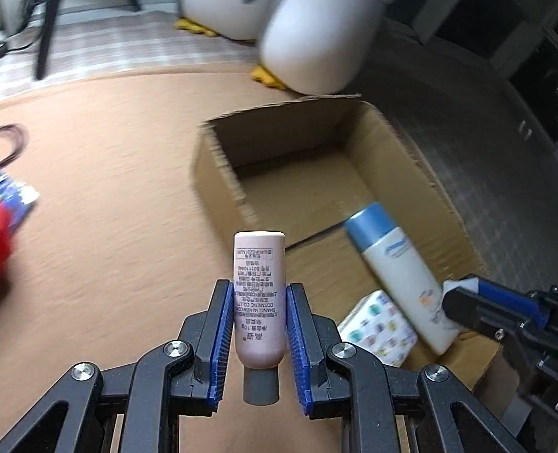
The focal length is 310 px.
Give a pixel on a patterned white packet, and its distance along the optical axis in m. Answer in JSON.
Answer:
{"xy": [378, 326], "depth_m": 0.196}

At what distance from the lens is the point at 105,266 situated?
184 millimetres

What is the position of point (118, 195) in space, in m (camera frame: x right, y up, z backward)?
(-0.119, 0.022, -0.208)

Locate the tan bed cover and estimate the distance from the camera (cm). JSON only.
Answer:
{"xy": [117, 188], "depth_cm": 21.0}

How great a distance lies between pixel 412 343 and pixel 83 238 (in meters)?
0.25

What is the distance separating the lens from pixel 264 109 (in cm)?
20.9

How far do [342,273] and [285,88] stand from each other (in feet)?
0.71

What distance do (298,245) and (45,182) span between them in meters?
0.21

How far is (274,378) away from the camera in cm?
11.2

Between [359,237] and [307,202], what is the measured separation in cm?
5.3

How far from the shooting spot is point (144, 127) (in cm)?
24.2

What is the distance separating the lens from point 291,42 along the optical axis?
0.878 ft

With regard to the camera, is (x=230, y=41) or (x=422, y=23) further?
(x=422, y=23)

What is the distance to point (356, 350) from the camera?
0.08 metres

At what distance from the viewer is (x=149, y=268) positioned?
196 millimetres

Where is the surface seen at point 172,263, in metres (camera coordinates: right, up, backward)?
(-0.073, -0.026, -0.204)

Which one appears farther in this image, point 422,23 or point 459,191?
point 422,23

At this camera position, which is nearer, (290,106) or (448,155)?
(290,106)

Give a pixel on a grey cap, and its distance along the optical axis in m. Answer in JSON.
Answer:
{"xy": [261, 387], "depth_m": 0.110}

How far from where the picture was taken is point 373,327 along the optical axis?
0.638 feet
